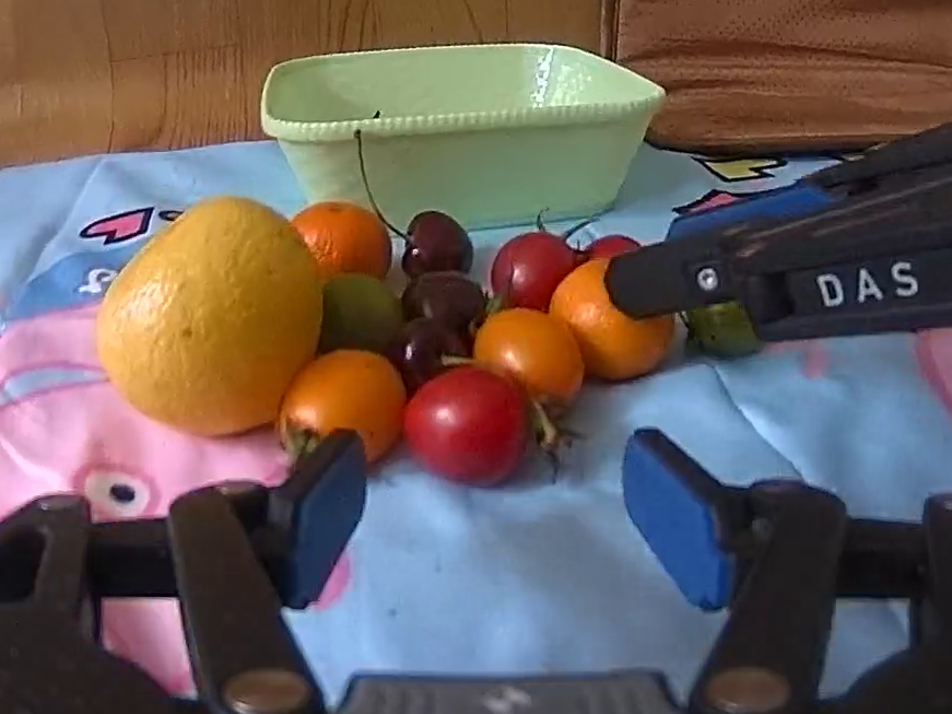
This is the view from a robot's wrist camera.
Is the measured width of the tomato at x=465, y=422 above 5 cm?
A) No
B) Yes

A)

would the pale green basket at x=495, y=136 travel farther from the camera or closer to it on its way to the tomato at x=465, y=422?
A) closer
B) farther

A)

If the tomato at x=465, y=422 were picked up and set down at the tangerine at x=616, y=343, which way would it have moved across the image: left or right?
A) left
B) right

B)

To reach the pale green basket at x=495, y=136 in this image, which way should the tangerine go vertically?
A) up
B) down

A)

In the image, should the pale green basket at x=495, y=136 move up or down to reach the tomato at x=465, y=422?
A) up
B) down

B)

